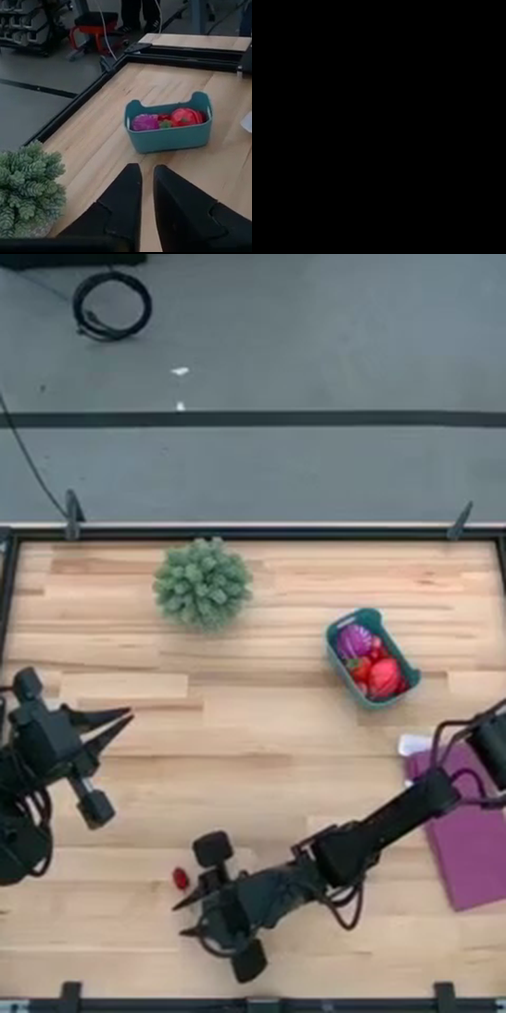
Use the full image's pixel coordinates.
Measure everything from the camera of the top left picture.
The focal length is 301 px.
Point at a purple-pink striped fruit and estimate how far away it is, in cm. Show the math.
Pixel: (144, 123)
Opposite edges: (131, 122), (158, 122)
Apparent span = 158 - 131 = 27 px
True span: about 4.9 cm
Depth = focal length * true span / apparent span = 301 * 4.9 / 27 = 54.6 cm
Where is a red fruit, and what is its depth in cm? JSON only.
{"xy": [186, 117], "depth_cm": 53.0}
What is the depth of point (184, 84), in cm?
69.5
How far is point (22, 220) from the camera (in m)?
0.374
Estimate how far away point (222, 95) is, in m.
0.634
